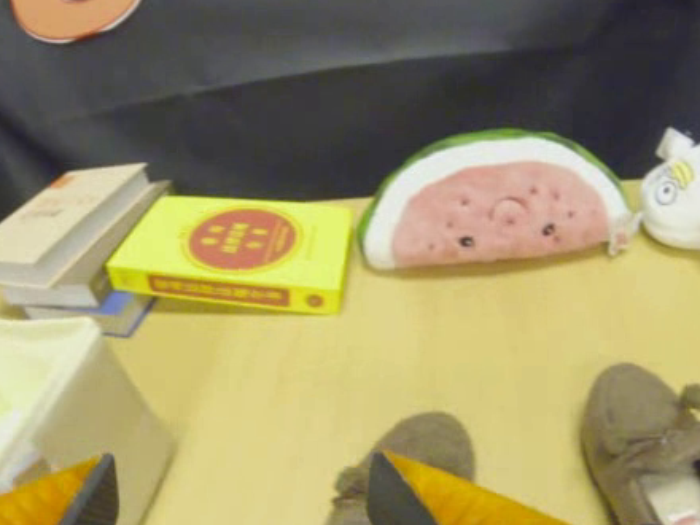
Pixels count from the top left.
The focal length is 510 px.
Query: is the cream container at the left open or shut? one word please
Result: open
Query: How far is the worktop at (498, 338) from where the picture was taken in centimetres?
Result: 48.3
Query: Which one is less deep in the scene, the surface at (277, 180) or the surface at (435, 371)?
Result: surface at (435, 371)
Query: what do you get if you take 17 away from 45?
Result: it's 28
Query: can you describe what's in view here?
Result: a light wood-coloured surface sits in front of a dark cloth backdrop, with a plush watermelon slice, a yellow box-like item with a red circle, a stack of books and a white plush toy towards the back. nearer the camera there's a pair of brownish shoes and a cream-coloured bin on the left. the orange and dark tips of a gripper show at the bottom edge.
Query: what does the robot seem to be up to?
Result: it looks like it's getting ready to pick up something from the assorted items on the surface, though nothing is clearly being held yet.
